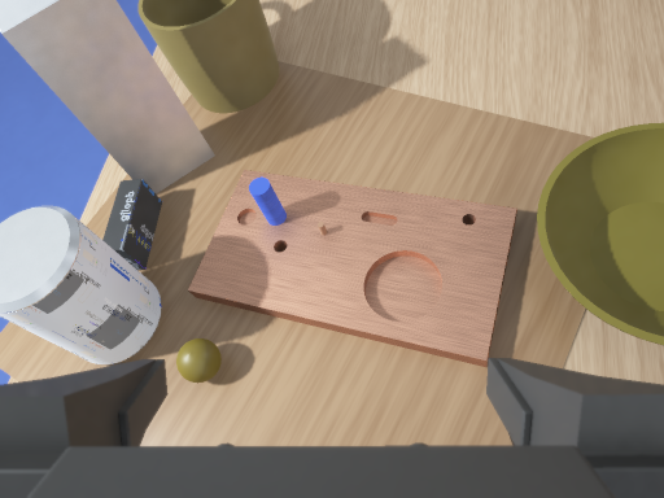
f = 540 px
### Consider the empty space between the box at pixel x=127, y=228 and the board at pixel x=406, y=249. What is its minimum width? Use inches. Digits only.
2

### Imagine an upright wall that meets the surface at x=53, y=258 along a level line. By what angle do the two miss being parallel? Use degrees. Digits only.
90

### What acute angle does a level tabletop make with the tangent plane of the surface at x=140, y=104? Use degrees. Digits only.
90

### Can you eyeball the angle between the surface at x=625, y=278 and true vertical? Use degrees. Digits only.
90

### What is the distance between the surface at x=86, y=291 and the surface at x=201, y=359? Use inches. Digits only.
3

